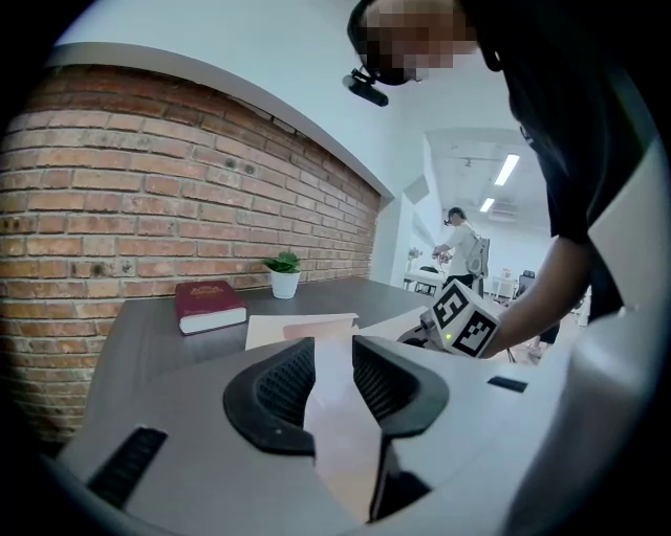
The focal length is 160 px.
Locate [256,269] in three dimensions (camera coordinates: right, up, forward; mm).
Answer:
(-299, -24, 585)

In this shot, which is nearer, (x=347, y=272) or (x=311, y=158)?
(x=311, y=158)

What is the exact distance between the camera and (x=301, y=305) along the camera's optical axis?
0.531 m

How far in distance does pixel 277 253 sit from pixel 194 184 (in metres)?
0.396

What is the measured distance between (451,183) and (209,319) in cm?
515.4

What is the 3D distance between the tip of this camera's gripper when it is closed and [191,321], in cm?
34.7

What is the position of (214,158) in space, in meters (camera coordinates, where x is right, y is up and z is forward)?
(-0.380, 0.338, 0.382)

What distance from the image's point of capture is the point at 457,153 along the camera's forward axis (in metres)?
2.177

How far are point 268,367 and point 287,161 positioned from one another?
2.392 feet

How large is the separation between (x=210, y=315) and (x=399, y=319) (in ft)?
1.623

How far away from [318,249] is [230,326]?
575 mm

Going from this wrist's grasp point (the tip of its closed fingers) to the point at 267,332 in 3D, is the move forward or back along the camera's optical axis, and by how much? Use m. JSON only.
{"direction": "forward", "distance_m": 0.146}

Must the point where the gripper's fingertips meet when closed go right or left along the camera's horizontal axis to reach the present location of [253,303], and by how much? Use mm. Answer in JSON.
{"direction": "left", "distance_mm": 265}

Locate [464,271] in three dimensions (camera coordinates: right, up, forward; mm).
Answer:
(1475, -92, 1467)

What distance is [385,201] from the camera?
1260mm

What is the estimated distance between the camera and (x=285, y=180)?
1.980ft

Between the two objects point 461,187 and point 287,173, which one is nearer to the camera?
point 287,173

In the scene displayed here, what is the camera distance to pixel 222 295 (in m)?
0.381

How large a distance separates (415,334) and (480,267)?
181.9 cm

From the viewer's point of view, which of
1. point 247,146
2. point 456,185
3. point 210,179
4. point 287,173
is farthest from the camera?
point 456,185

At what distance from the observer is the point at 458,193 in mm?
3757

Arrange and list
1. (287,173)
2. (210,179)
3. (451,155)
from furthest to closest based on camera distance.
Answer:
(451,155) → (287,173) → (210,179)

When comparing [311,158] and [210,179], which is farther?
[311,158]

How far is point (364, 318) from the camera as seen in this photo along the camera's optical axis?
0.499 meters

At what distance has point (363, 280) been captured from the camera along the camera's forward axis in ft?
3.529

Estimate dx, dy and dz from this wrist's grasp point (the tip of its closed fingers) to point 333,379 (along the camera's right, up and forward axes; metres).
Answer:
(-0.006, -0.141, 0.120)

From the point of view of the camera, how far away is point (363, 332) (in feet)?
1.298
